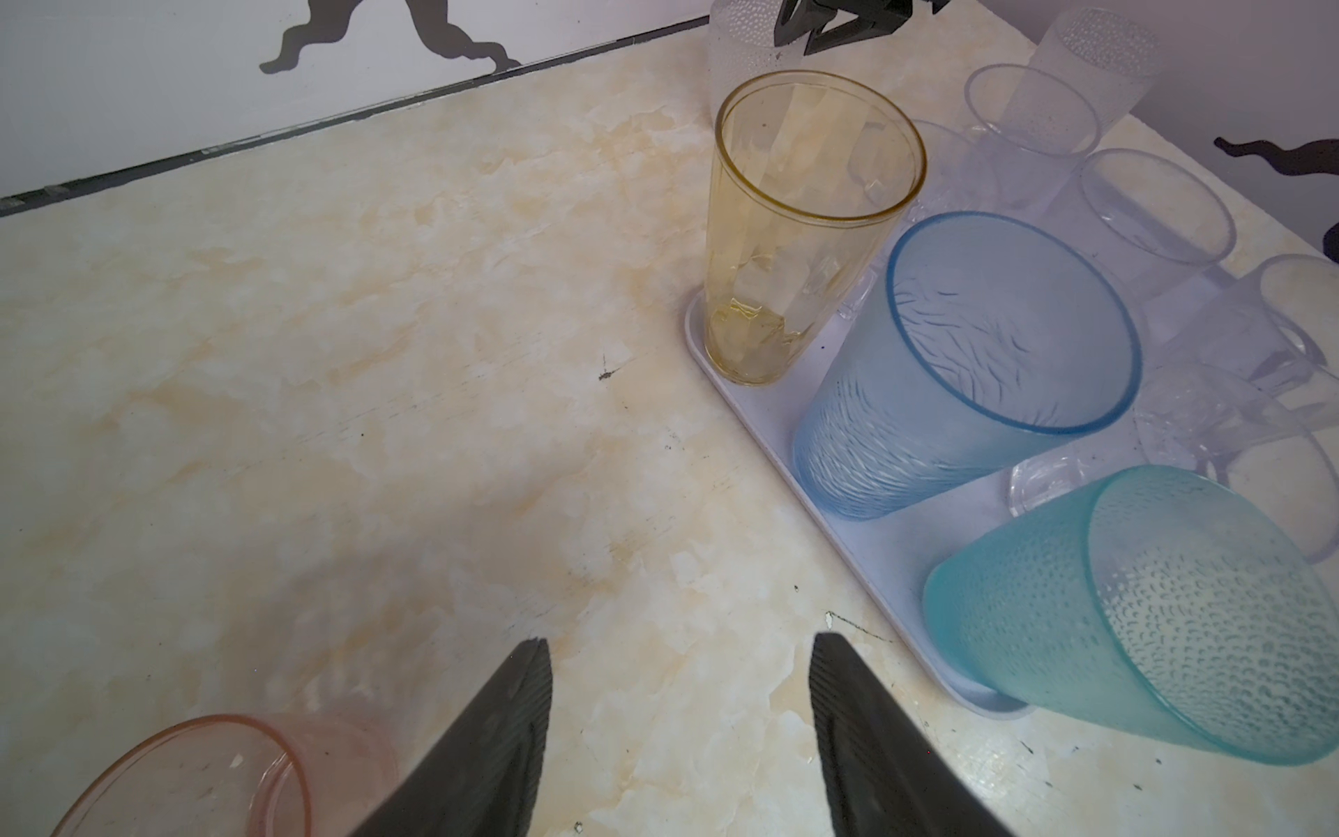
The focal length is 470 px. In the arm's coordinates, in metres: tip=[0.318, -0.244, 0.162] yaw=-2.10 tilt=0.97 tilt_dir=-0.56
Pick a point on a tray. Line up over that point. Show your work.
Tray: at (895, 547)
Where the gripper would land: (659, 670)
Error right in the image ≈ 0.128 m
Error up in the image ≈ 0.054 m
Image right, in the arm's axes = (cos(yaw), sin(yaw)) = (cos(-2.10), sin(-2.10)) = (-0.505, -0.863)
Image up, in the arm's axes = (-sin(yaw), cos(yaw)) = (0.863, -0.505)
Move = error right * image right + error up * image up = 0.128 * (-0.505, -0.863) + 0.054 * (0.863, -0.505) = (-0.018, -0.138) m
New position = tip + move = (0.318, -0.244) + (-0.018, -0.138) = (0.300, -0.382) m
Length of the move = sqrt((-0.018)^2 + (-0.138)^2) = 0.139 m
Already lined up (within 0.02 m)? 0.139 >= 0.02, so no
